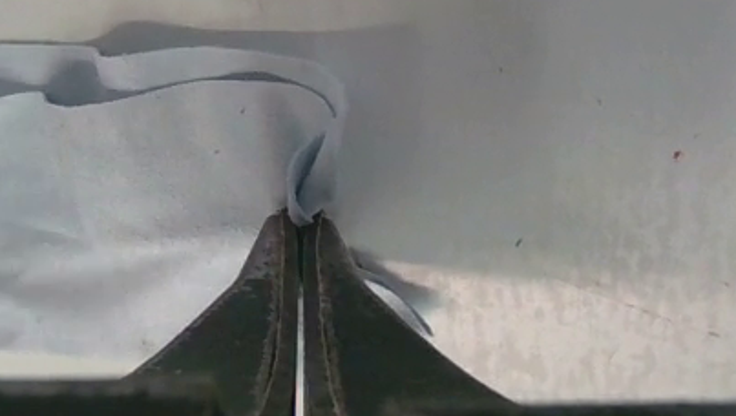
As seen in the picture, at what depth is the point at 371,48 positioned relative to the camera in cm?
13.4

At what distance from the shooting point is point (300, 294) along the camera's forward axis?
0.109 m

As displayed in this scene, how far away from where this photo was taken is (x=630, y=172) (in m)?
0.134

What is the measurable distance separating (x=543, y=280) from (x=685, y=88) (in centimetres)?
4.2

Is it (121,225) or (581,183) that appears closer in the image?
(581,183)

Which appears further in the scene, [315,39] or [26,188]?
[26,188]

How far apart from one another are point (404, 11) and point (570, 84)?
0.097ft

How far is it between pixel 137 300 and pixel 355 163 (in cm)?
6.0

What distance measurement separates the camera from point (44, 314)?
6.87 inches

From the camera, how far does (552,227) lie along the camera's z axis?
0.142 meters

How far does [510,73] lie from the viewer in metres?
0.131

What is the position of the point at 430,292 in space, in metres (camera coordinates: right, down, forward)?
(0.012, 0.016, 0.154)

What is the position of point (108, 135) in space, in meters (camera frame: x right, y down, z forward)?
(-0.050, -0.014, 0.149)

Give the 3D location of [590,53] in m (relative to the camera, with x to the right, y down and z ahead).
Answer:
(0.035, -0.025, 0.127)

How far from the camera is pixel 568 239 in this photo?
0.467 ft

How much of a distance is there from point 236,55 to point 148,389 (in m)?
0.111

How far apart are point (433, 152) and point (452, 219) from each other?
0.53 inches

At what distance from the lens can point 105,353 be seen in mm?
177

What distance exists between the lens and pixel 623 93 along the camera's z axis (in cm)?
12.9

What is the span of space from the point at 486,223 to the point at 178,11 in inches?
2.65
